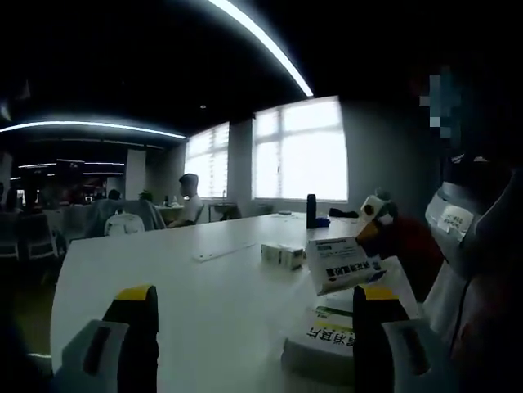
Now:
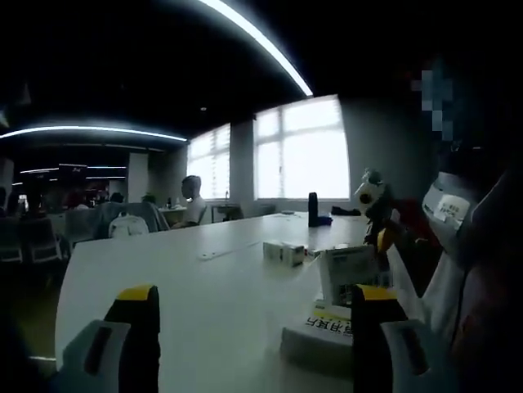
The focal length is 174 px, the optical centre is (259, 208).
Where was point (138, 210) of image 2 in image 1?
[135, 208]
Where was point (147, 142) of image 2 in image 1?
[145, 138]
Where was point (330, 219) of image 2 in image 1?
[328, 221]
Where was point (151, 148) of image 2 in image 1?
[149, 145]
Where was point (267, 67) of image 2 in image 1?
[268, 66]
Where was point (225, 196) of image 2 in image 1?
[222, 194]
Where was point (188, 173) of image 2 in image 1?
[186, 171]
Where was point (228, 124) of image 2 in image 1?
[227, 123]
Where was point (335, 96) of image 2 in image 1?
[335, 97]
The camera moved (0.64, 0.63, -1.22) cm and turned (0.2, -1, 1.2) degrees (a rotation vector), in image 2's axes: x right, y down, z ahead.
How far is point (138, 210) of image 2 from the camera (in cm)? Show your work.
Same point in image 1: (135, 208)
Lens distortion: too large to triangulate
Depth by eye ≈ 102.8 cm
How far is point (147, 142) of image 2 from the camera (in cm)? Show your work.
Same point in image 1: (145, 138)
Lens distortion: too large to triangulate
Depth by eye ≈ 452.3 cm
